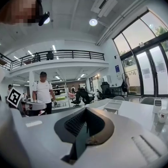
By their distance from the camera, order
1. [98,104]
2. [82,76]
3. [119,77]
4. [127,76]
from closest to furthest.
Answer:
[98,104], [127,76], [119,77], [82,76]

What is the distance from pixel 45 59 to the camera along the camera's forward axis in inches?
108.45

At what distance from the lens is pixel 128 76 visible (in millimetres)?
2228

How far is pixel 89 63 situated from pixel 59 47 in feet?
7.89

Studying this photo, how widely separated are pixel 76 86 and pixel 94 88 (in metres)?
2.12

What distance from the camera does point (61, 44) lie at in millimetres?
2870

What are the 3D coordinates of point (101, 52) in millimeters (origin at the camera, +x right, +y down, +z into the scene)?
(1508, -2693, 3661)

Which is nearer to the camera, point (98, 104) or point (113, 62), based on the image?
point (98, 104)

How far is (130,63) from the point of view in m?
2.04

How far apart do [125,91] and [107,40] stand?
3908mm

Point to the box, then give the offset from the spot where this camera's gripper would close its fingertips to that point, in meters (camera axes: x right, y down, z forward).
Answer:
[113,105], offset (0.355, 0.209, 0.404)

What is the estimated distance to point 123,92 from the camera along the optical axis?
251.5 cm

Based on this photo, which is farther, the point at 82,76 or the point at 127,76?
the point at 82,76

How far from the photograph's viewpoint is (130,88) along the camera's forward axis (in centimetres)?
223.6

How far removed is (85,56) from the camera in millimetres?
3176

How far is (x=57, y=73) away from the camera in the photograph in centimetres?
418.2

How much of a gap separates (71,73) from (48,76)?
93.90 inches

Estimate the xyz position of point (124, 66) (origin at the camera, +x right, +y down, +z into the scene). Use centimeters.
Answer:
(251.5, -108.8, 241.2)
